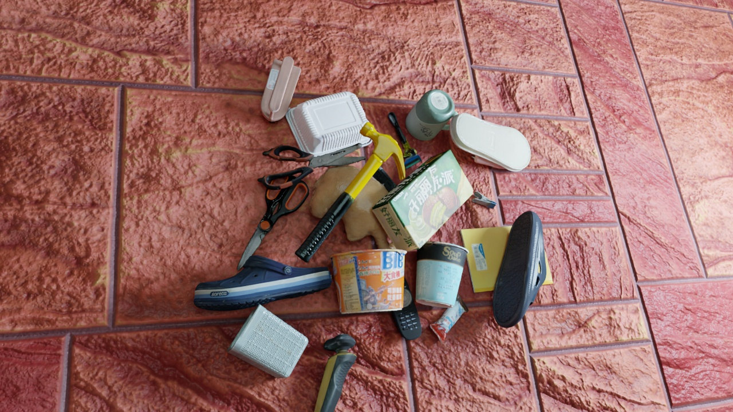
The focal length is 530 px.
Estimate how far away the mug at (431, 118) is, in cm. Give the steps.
Endpoints: (448, 94), (414, 137)
True size ≈ 12.6 cm
Apparent size = sqrt((448 - 414)^2 + (137 - 94)^2) = 55 px
Distance from the camera = focal length * true size / apparent size = 530 * 12.6 / 55 = 121.4 cm
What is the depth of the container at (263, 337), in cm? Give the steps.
Endpoints: (241, 326), (297, 362)
True size ≈ 11.7 cm
Apparent size = sqrt((297 - 241)^2 + (362 - 326)^2) = 67 px
Distance from the camera = focal length * true size / apparent size = 530 * 11.7 / 67 = 92.6 cm
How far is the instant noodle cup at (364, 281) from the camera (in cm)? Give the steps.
Endpoints: (332, 276), (404, 276)
True size ≈ 13.7 cm
Apparent size = 404 - 332 = 72 px
Distance from the camera = focal length * true size / apparent size = 530 * 13.7 / 72 = 100.8 cm
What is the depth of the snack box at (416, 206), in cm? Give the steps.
Endpoints: (386, 235), (463, 170)
True size ≈ 20.9 cm
Apparent size = sqrt((463 - 386)^2 + (235 - 170)^2) = 101 px
Distance from the camera = focal length * true size / apparent size = 530 * 20.9 / 101 = 109.7 cm
